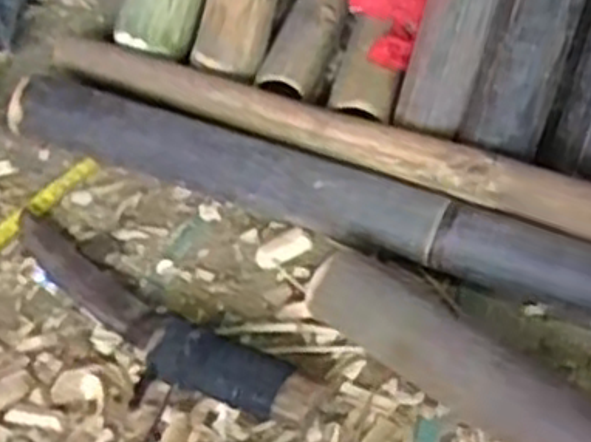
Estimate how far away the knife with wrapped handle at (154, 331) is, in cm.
73.1
